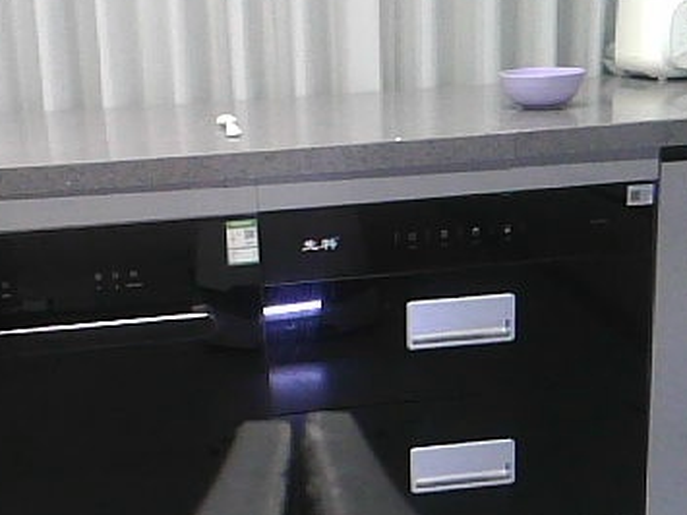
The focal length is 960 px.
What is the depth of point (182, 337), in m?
1.349
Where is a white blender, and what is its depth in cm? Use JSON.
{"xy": [680, 0], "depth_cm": 173.7}
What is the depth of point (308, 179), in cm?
132.7
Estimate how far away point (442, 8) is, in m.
1.927
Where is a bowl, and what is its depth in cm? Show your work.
Pixel: (540, 88)
Edge pixels: (504, 87), (577, 87)
Size in pixels = 577 - 504 = 73 px
Actual size: about 11.1 cm
Depth = focal length * actual size / size in pixels = 960 * 11.1 / 73 = 146.0 cm
